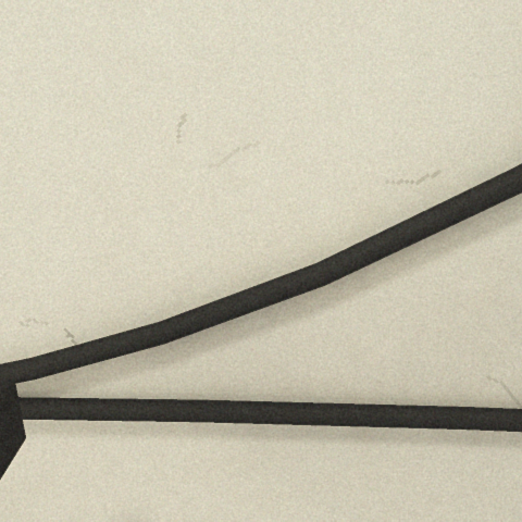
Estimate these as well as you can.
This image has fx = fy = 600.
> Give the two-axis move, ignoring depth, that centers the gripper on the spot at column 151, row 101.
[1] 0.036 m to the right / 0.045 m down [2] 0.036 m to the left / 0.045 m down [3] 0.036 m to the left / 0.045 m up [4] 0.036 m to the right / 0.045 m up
[3] 0.036 m to the left / 0.045 m up
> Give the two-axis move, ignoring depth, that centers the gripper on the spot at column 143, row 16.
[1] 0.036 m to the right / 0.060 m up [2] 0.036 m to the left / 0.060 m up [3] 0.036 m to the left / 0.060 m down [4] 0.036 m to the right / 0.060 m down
[2] 0.036 m to the left / 0.060 m up
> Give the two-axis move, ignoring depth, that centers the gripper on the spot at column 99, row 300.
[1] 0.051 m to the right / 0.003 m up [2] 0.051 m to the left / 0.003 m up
[2] 0.051 m to the left / 0.003 m up
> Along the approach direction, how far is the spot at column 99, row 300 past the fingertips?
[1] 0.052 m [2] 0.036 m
[2] 0.036 m
